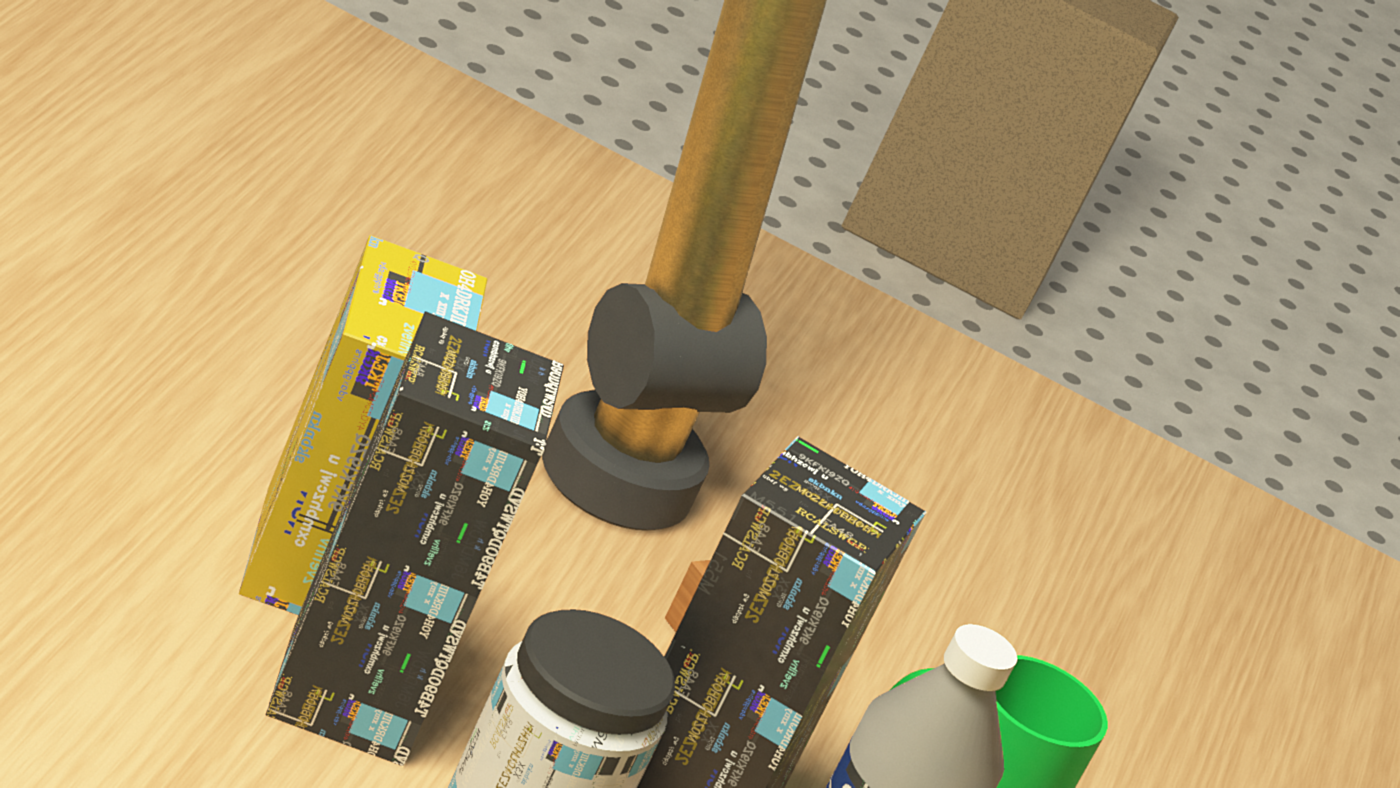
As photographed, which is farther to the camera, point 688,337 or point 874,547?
point 688,337

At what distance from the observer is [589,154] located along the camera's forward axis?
2.333m

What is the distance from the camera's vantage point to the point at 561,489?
2.004 meters

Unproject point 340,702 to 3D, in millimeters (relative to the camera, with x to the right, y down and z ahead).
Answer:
(-167, 143, 1752)

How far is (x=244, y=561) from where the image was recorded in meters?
1.853

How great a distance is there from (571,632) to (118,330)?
0.385 meters

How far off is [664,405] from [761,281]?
12.75 inches

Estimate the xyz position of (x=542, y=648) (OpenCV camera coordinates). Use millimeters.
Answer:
(-71, 115, 1697)

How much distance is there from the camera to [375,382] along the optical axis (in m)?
1.762

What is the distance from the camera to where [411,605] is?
1721mm

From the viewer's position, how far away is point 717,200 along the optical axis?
193.7 cm

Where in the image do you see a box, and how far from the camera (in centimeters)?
(416,538), 170.3 centimeters

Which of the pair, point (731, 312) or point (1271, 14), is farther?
point (1271, 14)

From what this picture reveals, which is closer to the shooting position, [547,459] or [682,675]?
[682,675]

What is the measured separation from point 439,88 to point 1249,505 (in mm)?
558

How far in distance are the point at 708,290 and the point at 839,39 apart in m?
2.211

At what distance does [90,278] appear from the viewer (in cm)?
200.6

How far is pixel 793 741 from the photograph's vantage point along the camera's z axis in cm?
174.8
